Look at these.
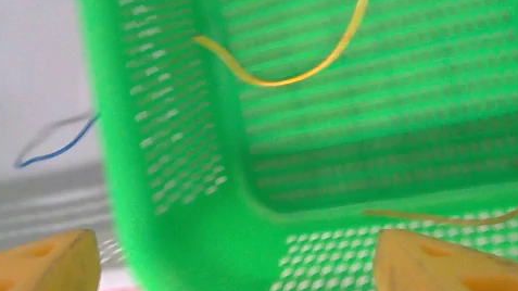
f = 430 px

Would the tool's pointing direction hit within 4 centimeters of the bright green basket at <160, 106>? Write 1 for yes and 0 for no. 0
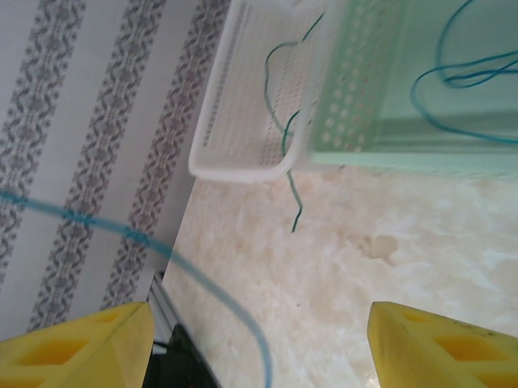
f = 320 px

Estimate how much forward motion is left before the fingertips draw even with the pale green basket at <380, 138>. Close to 26 centimeters.
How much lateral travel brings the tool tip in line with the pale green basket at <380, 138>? About 13 centimeters right, I think.
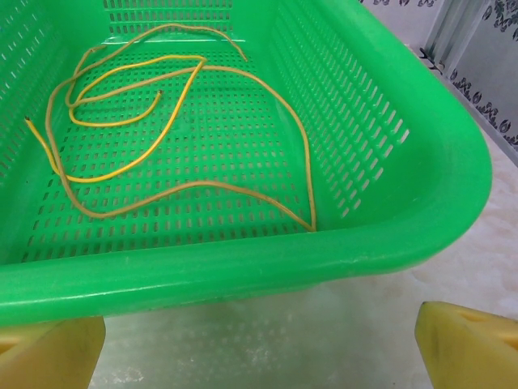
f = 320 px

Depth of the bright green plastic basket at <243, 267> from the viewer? 8 centimeters, roughly.
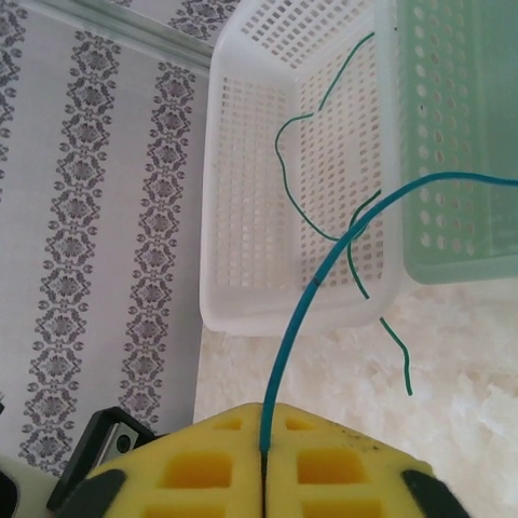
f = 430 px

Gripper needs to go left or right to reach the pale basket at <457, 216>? Right!
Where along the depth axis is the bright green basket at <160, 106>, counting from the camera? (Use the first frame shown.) 24 centimeters, roughly.
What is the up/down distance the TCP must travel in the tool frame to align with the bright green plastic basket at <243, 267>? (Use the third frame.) Jog 2 centimeters up.
